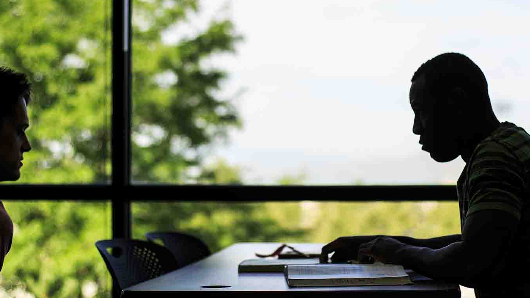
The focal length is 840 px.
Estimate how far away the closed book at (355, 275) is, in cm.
220.7
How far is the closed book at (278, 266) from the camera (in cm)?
254.1
